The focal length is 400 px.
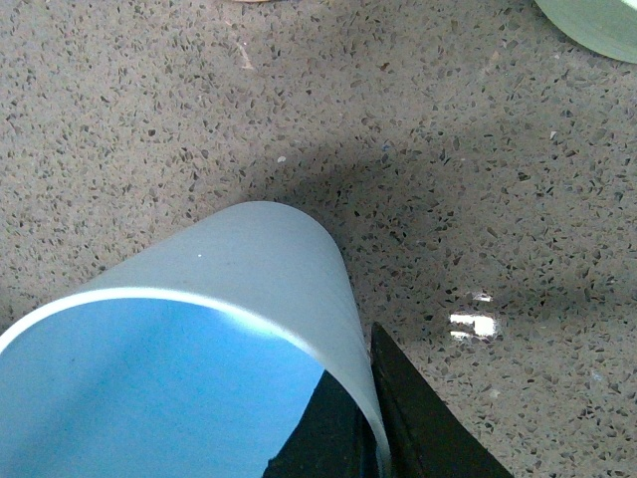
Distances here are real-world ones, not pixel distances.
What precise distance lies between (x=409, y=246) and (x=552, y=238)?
48mm

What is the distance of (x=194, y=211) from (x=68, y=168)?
60 millimetres

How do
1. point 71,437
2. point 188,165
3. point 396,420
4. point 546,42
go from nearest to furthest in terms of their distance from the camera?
point 396,420 → point 71,437 → point 546,42 → point 188,165

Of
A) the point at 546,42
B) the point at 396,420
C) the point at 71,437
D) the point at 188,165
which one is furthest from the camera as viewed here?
the point at 188,165

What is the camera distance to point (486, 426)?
144mm

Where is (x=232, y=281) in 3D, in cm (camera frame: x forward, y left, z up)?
(6.9, 1.5, -0.7)

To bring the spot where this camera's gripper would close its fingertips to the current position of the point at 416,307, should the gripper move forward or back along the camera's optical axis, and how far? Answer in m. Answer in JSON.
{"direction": "forward", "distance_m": 0.044}

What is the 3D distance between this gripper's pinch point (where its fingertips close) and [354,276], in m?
0.048

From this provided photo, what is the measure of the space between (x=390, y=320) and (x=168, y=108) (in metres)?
0.118

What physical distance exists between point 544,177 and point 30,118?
0.203m

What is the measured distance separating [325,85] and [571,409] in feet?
0.475

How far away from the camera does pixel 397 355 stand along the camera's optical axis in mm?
84

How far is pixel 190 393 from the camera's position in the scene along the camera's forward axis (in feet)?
0.412

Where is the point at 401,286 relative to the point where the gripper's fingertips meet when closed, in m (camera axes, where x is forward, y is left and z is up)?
(0.044, -0.022, 0.007)

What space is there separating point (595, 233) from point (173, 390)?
0.482ft

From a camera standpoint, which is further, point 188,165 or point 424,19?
point 188,165

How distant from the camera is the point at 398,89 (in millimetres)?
139

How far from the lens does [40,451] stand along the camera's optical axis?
0.271 feet

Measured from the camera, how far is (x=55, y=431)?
0.087 meters

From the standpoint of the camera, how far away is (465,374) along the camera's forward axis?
0.144 meters

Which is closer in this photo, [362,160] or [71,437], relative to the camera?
[71,437]

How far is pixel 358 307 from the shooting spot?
14.8 cm

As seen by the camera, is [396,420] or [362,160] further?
[362,160]

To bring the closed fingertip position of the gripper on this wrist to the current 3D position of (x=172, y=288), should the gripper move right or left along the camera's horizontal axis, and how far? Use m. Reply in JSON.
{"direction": "left", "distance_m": 0.031}

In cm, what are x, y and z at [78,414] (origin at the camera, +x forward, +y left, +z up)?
(9.3, 5.7, -4.1)

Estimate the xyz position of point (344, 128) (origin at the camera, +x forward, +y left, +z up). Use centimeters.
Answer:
(14.3, -0.9, 4.1)

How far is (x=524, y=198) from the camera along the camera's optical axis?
0.135m
